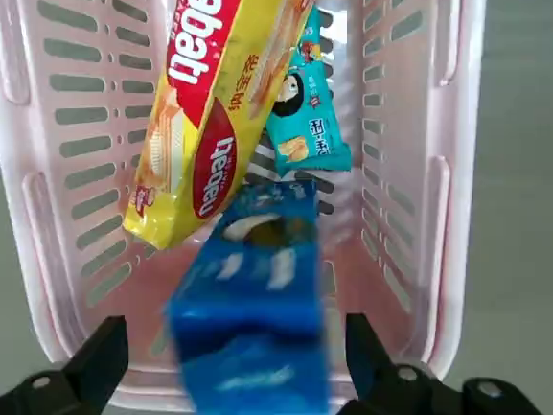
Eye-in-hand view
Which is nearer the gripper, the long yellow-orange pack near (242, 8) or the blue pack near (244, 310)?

The blue pack is the nearer one.

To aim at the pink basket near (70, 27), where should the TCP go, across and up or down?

90 millimetres left and 133 millimetres up in the tool frame.

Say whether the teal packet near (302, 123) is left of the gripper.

no

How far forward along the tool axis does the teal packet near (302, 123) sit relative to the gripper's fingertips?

I'd say 111 millimetres.

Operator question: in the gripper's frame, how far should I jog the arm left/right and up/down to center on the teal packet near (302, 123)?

To center the teal packet near (302, 123) on the tool axis, the gripper moves 37 millimetres right and 86 millimetres up.

